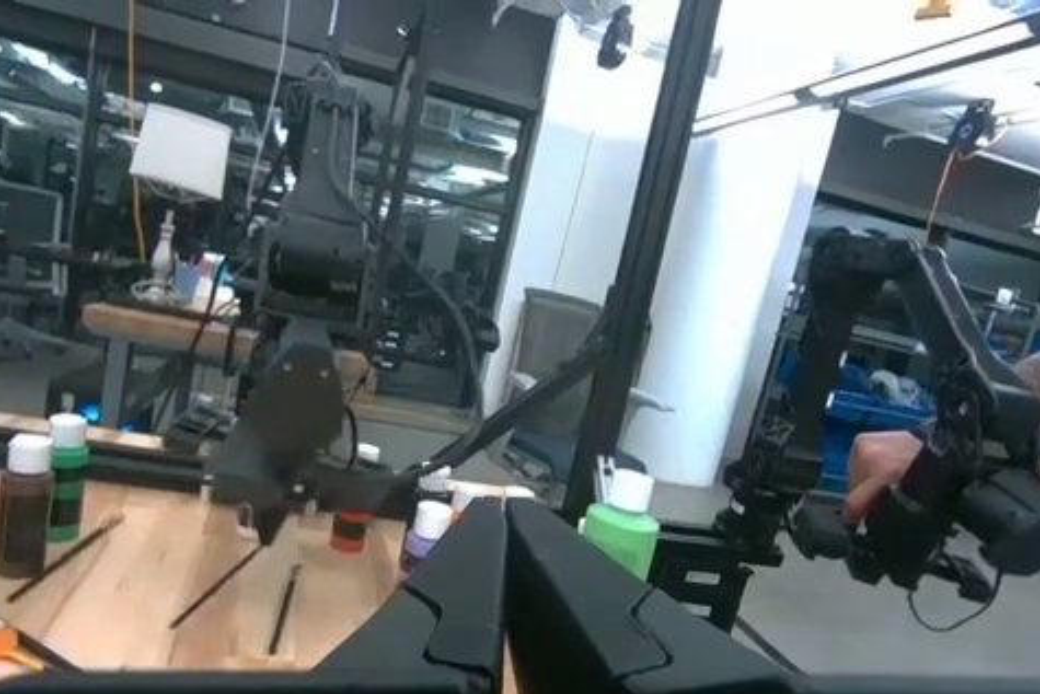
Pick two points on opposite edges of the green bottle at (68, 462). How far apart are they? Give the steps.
Actual size ≈ 10.3 cm
Opposite edges: (67, 540), (70, 415)
Size in pixels = √((70 − 67)² + (540 − 415)²) = 125 px
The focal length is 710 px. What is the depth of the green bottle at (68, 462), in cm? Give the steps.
Distance from the camera = focal length × actual size / size in pixels = 710 × 10.3 / 125 = 58.5 cm
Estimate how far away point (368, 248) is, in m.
0.513
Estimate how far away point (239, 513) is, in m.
0.655
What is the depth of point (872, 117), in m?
5.127
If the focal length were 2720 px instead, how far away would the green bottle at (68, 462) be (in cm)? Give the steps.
Distance from the camera = focal length × actual size / size in pixels = 2720 × 10.3 / 125 = 224.1 cm
